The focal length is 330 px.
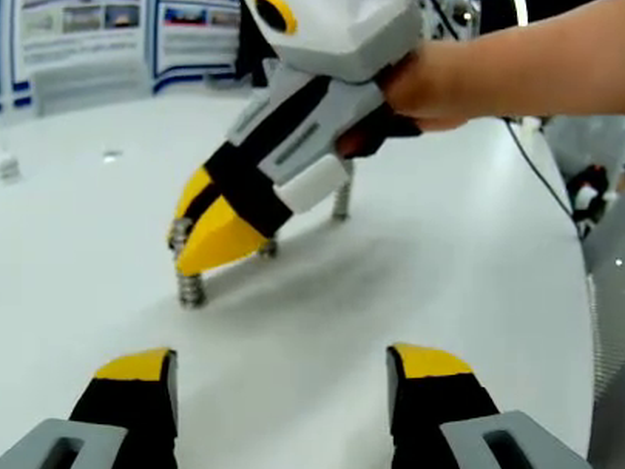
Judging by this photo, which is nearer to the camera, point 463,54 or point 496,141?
point 463,54

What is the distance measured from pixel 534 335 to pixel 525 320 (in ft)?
0.053

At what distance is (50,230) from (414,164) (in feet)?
1.618

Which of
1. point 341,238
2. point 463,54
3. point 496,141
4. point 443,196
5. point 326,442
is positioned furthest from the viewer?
point 496,141

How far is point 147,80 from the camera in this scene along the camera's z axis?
937mm

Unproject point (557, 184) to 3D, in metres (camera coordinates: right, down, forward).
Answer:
(0.495, -0.081, 0.515)

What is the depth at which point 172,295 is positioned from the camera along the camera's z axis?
0.194 metres

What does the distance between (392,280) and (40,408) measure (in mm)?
236

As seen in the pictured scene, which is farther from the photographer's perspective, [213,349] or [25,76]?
[25,76]

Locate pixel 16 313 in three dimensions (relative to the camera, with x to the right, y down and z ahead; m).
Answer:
(-0.187, 0.060, 0.143)

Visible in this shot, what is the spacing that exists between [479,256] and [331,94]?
0.209m

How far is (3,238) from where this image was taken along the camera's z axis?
0.654 ft

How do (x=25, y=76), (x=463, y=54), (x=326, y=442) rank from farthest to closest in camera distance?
1. (x=25, y=76)
2. (x=463, y=54)
3. (x=326, y=442)

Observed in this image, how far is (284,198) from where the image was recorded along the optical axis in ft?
0.474

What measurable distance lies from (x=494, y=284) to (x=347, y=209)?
0.150m

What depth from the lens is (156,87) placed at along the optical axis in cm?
194.8

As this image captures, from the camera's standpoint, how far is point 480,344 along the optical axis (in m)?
0.181

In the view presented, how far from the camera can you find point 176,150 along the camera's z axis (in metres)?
0.450

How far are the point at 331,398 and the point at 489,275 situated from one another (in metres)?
0.177

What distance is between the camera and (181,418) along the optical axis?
0.125 meters

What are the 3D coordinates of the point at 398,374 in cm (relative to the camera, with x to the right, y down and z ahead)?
(2.8, 4.4, 9.4)

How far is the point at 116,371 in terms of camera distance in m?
0.077

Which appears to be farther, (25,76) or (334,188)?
(25,76)
